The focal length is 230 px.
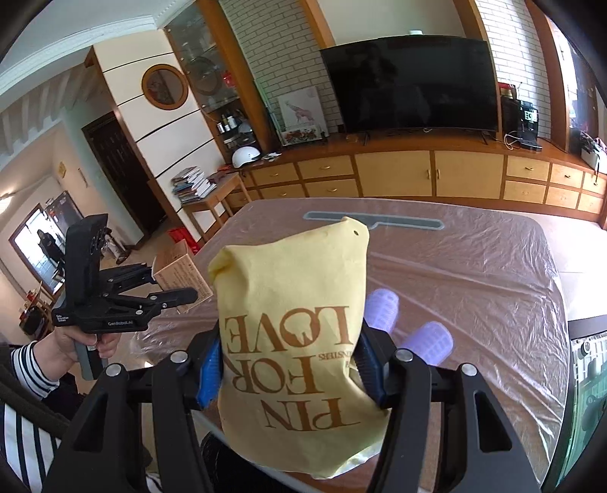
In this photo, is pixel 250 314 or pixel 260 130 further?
pixel 260 130

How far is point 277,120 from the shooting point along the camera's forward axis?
1.996 m

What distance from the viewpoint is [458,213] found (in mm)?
313

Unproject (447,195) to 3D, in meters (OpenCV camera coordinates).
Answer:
(1.117, -0.438, 1.372)

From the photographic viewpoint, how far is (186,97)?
175.9cm

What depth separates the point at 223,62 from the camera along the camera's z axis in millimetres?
1527

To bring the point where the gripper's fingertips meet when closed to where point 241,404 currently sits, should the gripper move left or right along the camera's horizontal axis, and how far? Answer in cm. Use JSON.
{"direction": "left", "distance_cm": 2.2}

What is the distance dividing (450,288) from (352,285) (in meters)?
0.218

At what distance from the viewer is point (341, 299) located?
0.289 feet

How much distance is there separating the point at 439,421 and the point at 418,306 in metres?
0.133

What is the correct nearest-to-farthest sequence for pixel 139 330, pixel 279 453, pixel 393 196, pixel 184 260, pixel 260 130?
pixel 279 453, pixel 139 330, pixel 184 260, pixel 393 196, pixel 260 130

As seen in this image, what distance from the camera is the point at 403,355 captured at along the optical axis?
0.074 m

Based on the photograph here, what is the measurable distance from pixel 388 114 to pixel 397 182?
1.675 ft

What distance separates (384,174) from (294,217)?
1336 millimetres

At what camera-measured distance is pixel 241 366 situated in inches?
3.34

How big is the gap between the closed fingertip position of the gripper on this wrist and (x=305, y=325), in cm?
4.7

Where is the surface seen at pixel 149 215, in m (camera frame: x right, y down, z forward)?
(-2.099, -0.603, 2.958)

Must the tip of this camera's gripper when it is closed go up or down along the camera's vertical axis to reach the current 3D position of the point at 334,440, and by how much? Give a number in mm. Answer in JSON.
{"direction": "down", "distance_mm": 34}

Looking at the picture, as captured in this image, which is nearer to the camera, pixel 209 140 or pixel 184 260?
pixel 184 260

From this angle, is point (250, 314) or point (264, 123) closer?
point (250, 314)

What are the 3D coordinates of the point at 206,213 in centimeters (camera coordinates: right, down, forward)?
(-82.3, -41.7, 213.5)

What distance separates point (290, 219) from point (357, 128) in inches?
58.42

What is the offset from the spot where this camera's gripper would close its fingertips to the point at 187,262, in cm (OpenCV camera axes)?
(-11.6, -2.9, 11.0)

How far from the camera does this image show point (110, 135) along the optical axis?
7.226ft

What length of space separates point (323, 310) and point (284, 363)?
25 millimetres

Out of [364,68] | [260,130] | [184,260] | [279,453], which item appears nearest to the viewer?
[279,453]

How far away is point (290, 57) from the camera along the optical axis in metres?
1.504
